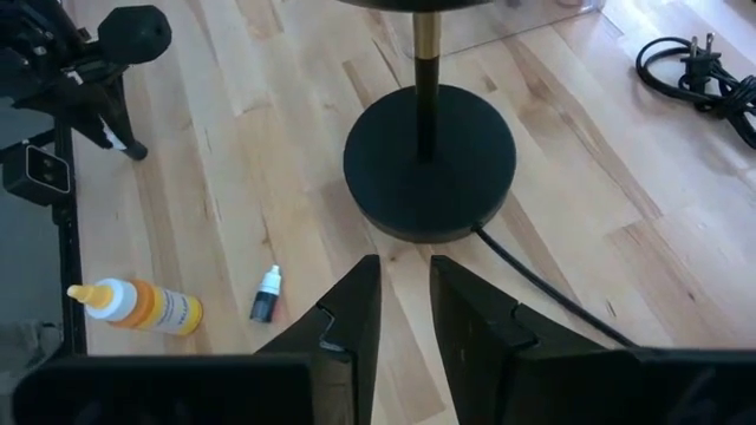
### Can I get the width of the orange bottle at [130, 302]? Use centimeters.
Just about 3.3 cm.

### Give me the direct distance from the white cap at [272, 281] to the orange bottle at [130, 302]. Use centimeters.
I get 10.4 cm.

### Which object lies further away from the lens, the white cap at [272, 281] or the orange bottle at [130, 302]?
the white cap

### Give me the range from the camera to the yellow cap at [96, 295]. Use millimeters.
The depth is 245 mm.

